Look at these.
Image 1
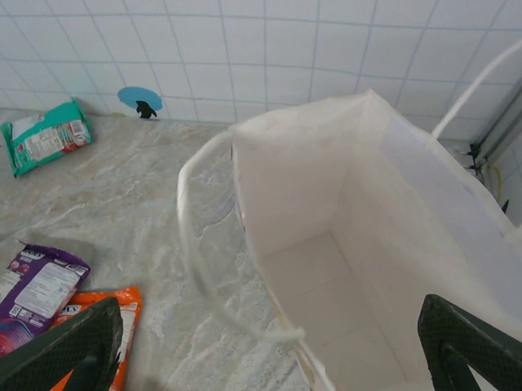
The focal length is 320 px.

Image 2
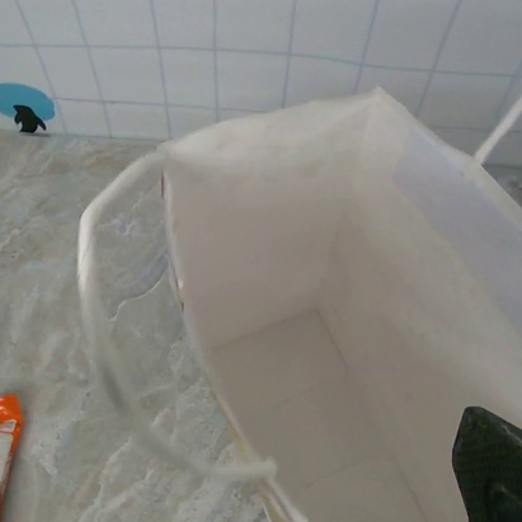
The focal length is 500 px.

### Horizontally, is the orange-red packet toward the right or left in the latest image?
Left.

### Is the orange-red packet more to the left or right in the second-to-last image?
Left.

